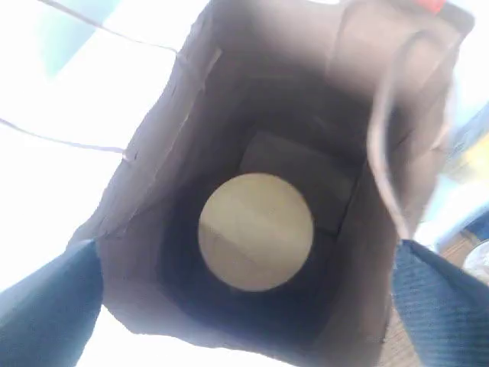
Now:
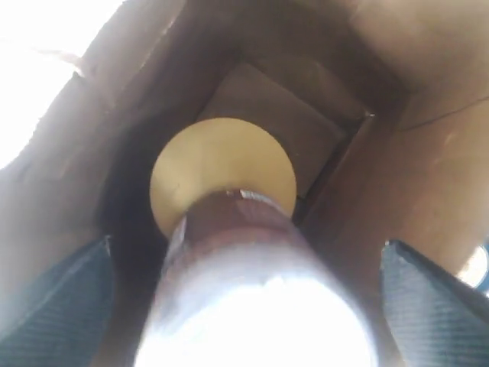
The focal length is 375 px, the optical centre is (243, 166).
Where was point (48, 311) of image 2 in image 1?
on the gripper
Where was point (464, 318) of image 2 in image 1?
on the gripper
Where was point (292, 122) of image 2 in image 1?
[311, 170]
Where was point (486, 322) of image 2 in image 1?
on the gripper
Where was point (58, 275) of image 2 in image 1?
on the gripper
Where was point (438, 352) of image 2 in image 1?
on the gripper
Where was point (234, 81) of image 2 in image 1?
[255, 148]
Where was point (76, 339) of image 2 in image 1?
on the gripper
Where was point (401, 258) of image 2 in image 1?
on the gripper
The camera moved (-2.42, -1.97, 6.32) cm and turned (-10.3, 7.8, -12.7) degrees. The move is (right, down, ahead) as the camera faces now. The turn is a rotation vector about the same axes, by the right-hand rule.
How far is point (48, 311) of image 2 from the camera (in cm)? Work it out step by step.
Same point in image 1: it moves with the camera, so can't triangulate
Estimated depth ≈ 8.2 cm
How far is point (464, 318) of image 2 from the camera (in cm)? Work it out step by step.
Same point in image 1: it moves with the camera, so can't triangulate
Estimated depth ≈ 7.7 cm
